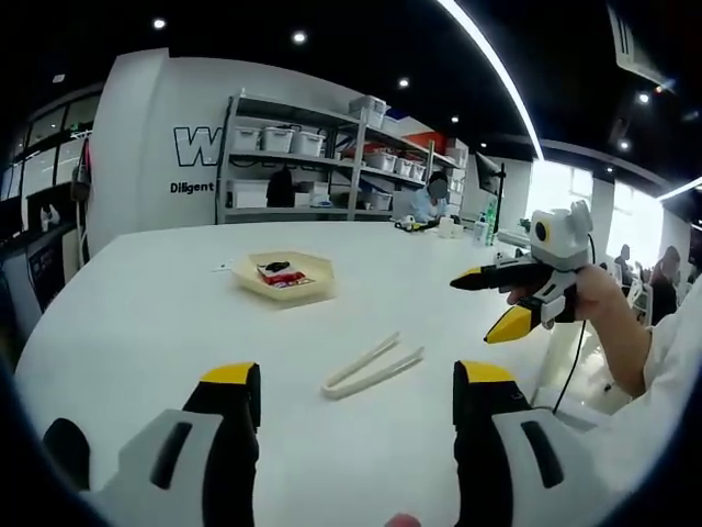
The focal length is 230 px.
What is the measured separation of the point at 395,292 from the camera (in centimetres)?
47.5

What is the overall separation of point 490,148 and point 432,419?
19.851ft

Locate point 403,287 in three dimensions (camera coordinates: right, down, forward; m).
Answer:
(0.104, 0.052, 0.505)

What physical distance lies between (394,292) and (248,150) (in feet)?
6.376

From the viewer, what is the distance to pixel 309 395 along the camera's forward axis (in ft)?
0.659

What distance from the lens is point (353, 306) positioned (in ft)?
1.295

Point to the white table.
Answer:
[144, 317]

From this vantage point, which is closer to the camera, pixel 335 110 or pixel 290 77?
pixel 290 77

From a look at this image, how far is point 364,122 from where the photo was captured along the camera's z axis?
2.365 m

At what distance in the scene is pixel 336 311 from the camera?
372mm

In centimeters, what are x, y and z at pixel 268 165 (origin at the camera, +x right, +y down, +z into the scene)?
(-104.0, -116.2, 243.7)

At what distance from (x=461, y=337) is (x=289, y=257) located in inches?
16.04

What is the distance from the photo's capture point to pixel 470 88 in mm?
2439

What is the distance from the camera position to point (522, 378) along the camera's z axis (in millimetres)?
227

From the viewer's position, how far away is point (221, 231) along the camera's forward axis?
82.5cm

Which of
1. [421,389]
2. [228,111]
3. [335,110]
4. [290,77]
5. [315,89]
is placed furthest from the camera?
[335,110]

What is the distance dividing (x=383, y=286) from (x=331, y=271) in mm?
118

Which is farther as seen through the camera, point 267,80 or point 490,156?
point 490,156
